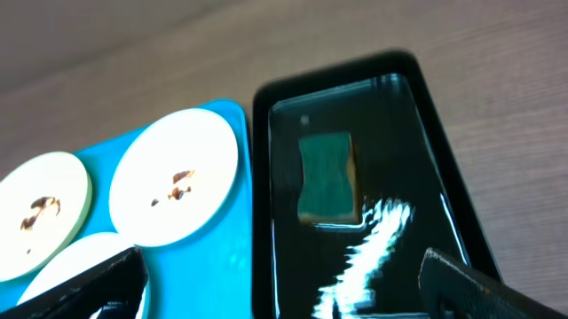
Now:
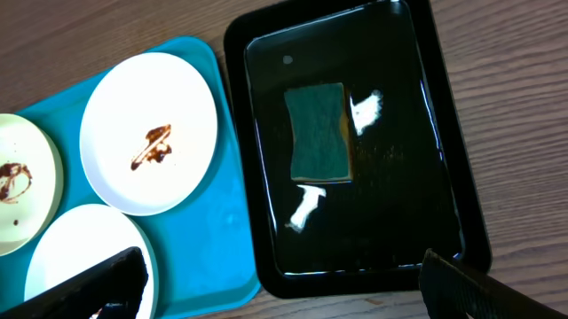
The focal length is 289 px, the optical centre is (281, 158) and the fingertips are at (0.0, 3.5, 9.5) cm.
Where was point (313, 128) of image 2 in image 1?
[322, 168]
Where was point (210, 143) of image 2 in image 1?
[227, 185]
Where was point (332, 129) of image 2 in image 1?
[339, 171]
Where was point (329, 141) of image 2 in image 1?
[336, 181]
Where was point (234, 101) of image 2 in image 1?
[254, 147]
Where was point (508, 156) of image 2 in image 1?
[514, 205]
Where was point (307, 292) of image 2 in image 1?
out of view
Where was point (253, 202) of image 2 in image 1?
[258, 234]
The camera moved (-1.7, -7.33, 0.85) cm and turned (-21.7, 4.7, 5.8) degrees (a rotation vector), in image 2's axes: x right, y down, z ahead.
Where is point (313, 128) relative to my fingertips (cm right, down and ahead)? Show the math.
Match in image 1: (322, 168)
Lens distortion: small
Without the rotation = (322, 168) rotated by (21.7, -4.7, -5.8) degrees = (295, 52)
Parallax in y = 52 - 128 = -76 px
Pixels from centre = 52 - 158 = -106 px
Depth = (focal length * move down - pixels from centre * move ahead) / parallax = (289 * (-7.33) - (-106) * 0.85) / (-76) = (-2118.37 - (-90.1)) / (-76) = -2028.27 / (-76) = 26.7 cm
Right of the camera = (x - centre x) * depth / focal length = (313 - 281) * 26.7 / 289 = 3.0 cm
Down from the camera = (y - centre y) * depth / focal length = (128 - 158) * 26.7 / 289 = -2.8 cm
From the fingertips = (right, down, depth) - fingertips = (3.0, -2.8, 26.7) - (0.0, 3.5, 9.5) = (3.0, -6.3, 17.2) cm
Would closing now pinch that exact spot? no
